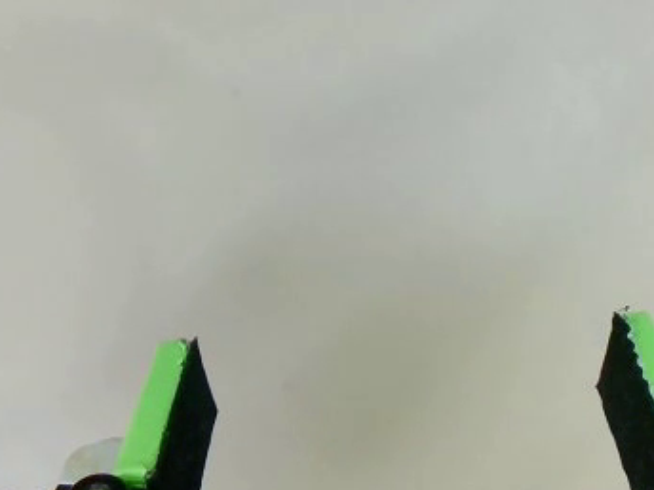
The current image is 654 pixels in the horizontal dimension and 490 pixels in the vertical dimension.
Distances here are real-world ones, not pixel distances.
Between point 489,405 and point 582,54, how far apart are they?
189 mm

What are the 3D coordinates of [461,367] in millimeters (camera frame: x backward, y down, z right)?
(-352, 65, 69)

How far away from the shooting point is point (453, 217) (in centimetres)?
33.8

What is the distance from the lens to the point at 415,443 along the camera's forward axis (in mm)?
361

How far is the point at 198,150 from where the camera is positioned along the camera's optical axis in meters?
0.341

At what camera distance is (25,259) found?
1.177 feet

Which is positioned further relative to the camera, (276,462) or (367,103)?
(276,462)

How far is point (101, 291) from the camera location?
35.8cm

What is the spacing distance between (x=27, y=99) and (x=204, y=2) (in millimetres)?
111

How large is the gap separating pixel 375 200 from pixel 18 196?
194 mm

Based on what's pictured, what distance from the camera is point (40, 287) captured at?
361 mm

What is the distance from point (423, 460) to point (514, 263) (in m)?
0.119

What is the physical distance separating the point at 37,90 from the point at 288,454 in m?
0.238

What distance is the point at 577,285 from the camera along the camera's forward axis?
34.1cm

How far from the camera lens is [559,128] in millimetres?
327

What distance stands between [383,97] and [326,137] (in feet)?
0.112

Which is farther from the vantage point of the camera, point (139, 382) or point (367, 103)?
point (139, 382)

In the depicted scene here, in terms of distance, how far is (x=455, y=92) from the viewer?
0.327 metres

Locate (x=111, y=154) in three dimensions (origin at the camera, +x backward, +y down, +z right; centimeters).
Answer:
(-34.5, -4.5, -11.3)

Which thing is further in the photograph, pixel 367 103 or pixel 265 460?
pixel 265 460

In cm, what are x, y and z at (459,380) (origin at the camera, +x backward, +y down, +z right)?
(-35.3, 7.2, 6.8)
